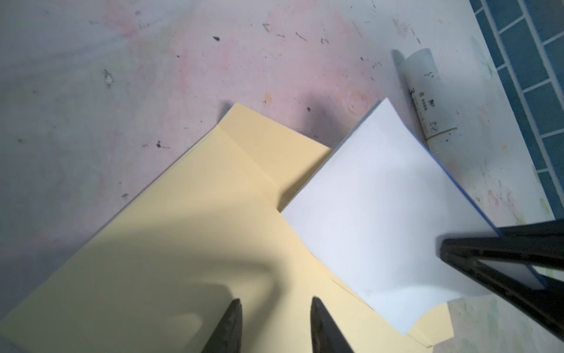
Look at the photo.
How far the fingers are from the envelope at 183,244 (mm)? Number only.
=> 51
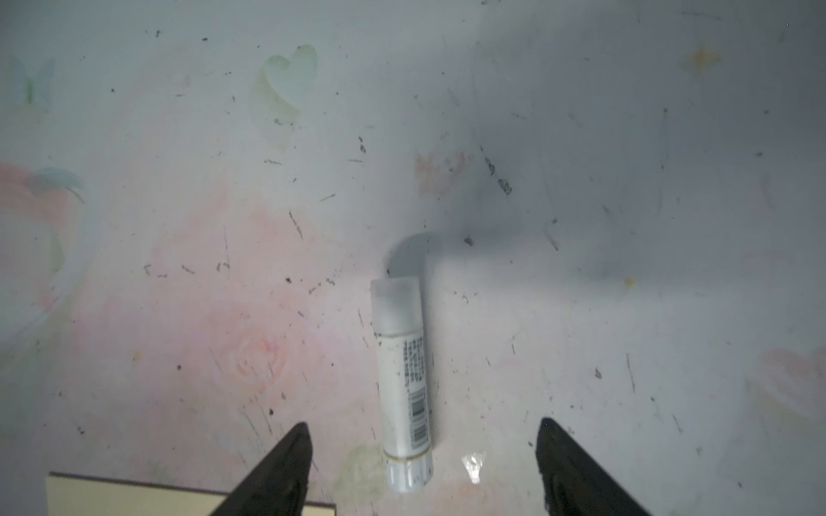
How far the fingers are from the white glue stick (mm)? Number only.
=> 45
